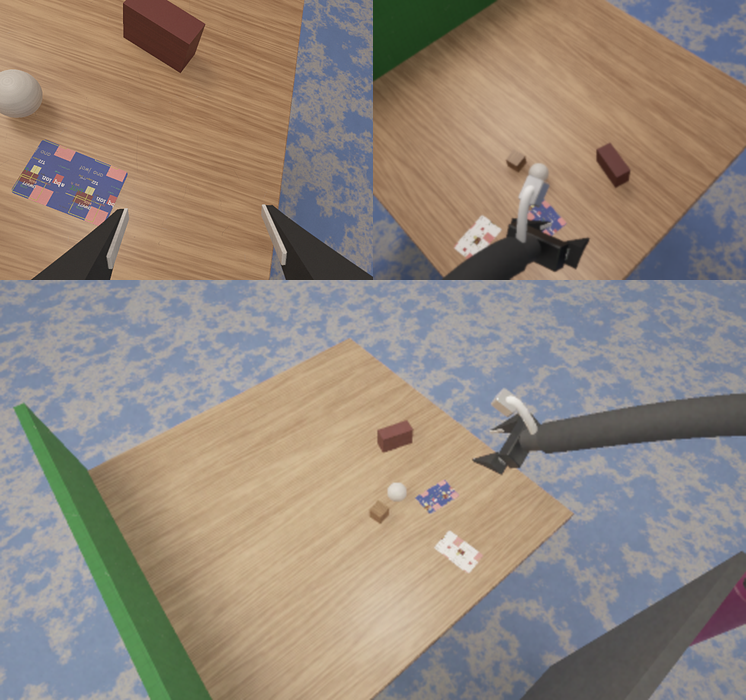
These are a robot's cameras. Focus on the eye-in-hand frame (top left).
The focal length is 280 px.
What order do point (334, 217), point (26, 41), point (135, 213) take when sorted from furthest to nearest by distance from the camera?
point (334, 217) → point (26, 41) → point (135, 213)

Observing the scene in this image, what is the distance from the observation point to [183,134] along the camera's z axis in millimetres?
298

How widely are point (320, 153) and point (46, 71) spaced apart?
3.733ft

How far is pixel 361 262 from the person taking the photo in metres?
1.04

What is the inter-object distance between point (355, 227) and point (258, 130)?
1.02m

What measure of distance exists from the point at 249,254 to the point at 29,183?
0.689 feet

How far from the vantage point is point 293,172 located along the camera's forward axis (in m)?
1.12

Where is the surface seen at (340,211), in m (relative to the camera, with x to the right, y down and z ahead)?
(0.597, 0.279, 1.101)

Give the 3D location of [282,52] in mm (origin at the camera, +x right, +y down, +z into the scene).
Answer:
(125, -114, 368)

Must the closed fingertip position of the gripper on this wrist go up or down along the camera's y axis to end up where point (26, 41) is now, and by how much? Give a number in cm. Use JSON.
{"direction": "up", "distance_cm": 14.3}

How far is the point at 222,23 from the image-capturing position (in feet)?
1.20

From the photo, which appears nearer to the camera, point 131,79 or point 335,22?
point 131,79

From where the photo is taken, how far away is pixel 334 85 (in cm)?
133.2

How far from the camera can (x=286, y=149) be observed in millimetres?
1153

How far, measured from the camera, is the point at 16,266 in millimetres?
227

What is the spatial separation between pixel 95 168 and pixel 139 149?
0.05 m

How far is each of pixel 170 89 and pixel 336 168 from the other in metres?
1.08

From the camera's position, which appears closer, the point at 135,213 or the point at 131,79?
the point at 135,213

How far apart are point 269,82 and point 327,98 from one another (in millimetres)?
1099

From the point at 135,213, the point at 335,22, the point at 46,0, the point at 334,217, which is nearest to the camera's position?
the point at 135,213

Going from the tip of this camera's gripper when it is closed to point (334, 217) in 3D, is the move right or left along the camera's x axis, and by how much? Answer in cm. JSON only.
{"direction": "right", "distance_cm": 56.1}

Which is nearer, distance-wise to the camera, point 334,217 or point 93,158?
point 93,158

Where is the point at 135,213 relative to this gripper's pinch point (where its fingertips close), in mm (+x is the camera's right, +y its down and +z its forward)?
(-52, 28, 107)

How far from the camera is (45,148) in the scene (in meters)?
0.26

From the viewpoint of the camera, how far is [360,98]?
4.374ft

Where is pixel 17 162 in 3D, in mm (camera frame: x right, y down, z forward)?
(-152, 20, 256)

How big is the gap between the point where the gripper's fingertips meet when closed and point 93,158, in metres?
0.15
